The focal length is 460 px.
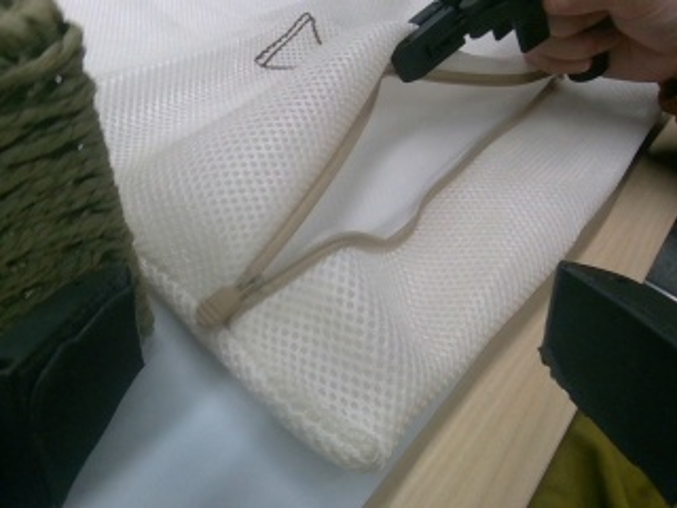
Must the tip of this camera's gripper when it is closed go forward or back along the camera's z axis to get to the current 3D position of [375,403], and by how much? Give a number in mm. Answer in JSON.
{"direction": "forward", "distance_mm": 50}

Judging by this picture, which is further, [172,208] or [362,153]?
[362,153]

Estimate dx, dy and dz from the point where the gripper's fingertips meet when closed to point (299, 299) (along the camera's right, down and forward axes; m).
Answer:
(-0.015, 0.011, 0.068)

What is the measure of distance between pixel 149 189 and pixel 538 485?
0.661 ft

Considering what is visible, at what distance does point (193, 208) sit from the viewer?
7.22 inches

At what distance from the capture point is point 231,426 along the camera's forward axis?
158 millimetres

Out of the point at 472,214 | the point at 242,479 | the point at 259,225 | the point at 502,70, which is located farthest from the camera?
the point at 502,70

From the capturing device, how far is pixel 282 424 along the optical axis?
0.159 metres

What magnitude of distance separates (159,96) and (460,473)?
256mm

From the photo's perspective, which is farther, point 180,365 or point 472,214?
point 472,214

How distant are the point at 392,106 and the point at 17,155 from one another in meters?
0.245

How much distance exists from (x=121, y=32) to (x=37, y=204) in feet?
0.915

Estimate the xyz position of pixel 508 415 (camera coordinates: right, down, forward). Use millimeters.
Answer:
(72, 70, 204)

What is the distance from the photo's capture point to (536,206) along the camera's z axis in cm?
26.2

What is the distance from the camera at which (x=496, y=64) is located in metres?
0.335

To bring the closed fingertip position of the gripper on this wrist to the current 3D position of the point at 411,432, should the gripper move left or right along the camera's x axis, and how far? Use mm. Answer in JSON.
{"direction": "right", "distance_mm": 30}

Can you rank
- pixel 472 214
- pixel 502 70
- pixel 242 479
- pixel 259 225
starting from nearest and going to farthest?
pixel 242 479 → pixel 259 225 → pixel 472 214 → pixel 502 70

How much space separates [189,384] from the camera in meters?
0.165

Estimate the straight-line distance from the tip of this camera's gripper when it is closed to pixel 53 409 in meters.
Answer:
0.068

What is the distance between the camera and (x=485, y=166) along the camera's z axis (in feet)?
0.919

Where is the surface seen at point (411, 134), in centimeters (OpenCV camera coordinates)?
(4.4, -7.3, 28.6)

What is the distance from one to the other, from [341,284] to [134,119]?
163mm

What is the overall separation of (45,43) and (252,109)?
5.48 inches

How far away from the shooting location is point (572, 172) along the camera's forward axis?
291 mm

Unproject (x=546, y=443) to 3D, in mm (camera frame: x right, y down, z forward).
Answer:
(86, 79, 199)

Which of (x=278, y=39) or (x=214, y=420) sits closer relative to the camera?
(x=214, y=420)

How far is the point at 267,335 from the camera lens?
0.173 meters
